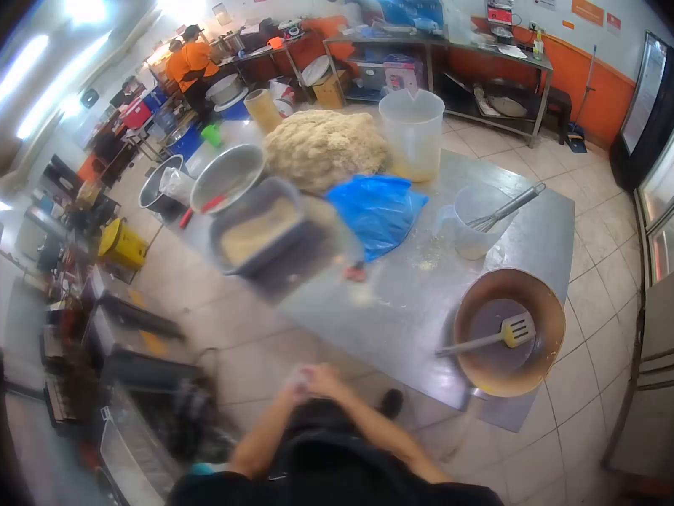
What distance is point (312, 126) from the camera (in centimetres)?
75.7

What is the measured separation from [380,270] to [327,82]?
8.642 feet

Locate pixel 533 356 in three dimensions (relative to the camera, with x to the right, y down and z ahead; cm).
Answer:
(50.8, 26.4, 48.8)

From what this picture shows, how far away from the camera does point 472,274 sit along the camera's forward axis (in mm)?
655

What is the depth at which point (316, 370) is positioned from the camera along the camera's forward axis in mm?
606

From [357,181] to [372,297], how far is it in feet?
1.048

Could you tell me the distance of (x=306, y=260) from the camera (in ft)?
2.602

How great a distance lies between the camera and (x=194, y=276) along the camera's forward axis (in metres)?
1.929

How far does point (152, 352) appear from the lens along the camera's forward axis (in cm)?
164.7

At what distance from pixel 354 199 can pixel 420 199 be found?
22.8 centimetres

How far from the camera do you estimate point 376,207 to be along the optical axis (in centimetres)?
68.0

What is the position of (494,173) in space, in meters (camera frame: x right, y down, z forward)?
(0.570, -0.297, 0.790)

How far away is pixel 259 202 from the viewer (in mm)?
906

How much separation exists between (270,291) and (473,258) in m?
0.630

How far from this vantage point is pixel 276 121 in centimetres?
88.0

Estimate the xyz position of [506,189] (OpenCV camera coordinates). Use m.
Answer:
(0.570, -0.222, 0.722)
